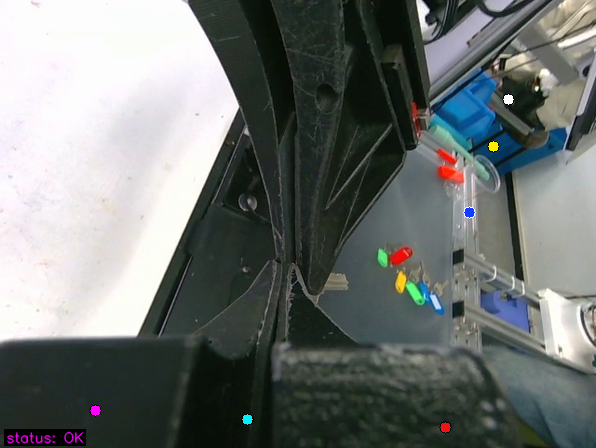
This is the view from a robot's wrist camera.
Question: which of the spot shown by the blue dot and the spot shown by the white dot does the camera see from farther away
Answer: The spot shown by the white dot.

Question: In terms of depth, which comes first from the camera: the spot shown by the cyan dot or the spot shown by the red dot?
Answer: The spot shown by the red dot.

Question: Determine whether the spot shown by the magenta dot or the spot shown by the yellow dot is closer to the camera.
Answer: The spot shown by the magenta dot.

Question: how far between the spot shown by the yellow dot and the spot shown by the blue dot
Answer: 109.9cm.

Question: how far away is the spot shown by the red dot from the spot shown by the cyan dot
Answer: 4.1cm.

